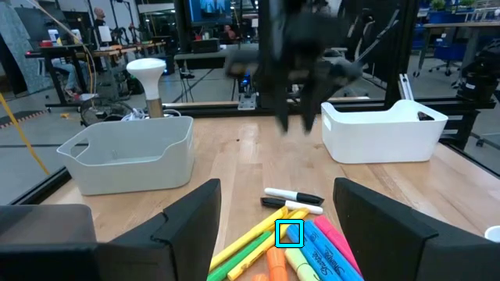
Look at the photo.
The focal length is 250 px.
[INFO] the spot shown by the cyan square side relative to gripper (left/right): Right
